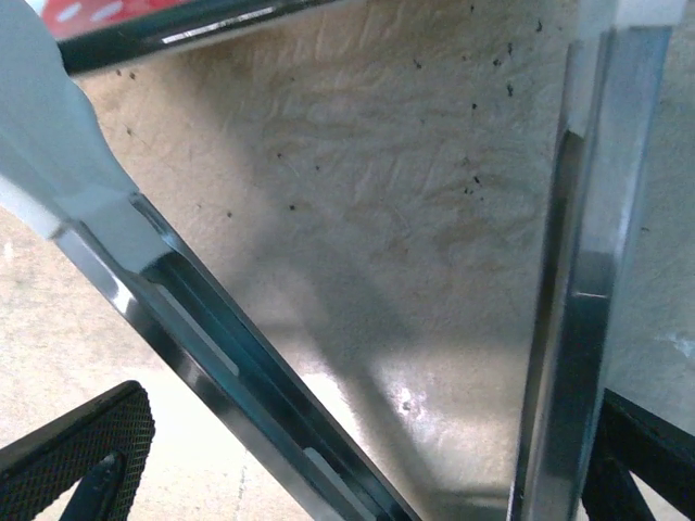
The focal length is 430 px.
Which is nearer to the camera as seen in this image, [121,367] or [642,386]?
[642,386]

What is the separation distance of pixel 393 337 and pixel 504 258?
0.030 metres

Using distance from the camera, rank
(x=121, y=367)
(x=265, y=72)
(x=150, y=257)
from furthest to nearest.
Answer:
(x=121, y=367) > (x=265, y=72) > (x=150, y=257)

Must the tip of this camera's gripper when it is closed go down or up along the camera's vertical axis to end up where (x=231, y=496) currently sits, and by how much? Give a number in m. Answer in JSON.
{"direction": "down", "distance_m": 0.035}

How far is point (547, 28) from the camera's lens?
8.0cm

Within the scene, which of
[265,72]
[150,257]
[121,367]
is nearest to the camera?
[150,257]

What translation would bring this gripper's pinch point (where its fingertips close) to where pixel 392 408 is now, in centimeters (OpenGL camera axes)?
(1.0, -0.4, -0.8)

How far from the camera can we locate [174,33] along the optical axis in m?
0.077

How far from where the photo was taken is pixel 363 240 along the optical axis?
9.6 centimetres

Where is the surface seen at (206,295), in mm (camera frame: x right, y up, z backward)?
(-25, -7, -76)

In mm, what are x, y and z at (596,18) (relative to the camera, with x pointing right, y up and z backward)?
(46, 44, -78)

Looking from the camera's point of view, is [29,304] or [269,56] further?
[29,304]

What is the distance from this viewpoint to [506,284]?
92 millimetres

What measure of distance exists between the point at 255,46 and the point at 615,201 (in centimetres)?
7.6

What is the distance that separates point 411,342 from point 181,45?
7.7 centimetres

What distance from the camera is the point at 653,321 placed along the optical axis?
89mm

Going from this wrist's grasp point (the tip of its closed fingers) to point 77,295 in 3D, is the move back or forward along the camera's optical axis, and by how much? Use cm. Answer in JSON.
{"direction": "forward", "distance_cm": 1.8}

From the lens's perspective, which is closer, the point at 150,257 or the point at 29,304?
the point at 150,257

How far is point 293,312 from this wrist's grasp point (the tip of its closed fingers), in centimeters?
2.5

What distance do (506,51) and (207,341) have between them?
0.078 m

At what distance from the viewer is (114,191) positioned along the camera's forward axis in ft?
0.228

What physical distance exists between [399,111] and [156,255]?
55 mm

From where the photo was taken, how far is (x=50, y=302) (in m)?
0.115

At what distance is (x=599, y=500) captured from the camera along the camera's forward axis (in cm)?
8.0

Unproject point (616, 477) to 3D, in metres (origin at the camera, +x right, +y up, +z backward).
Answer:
(0.050, -0.040, -0.078)

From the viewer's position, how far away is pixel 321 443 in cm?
8.1
